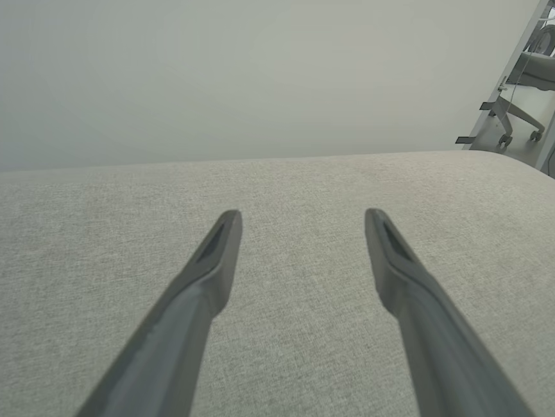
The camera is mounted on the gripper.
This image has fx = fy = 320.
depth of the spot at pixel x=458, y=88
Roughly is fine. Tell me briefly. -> Roughly 663mm from the viewpoint.
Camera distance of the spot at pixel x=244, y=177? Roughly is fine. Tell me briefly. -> Roughly 333mm.
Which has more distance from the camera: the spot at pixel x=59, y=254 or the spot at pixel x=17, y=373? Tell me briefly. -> That would be the spot at pixel x=59, y=254.
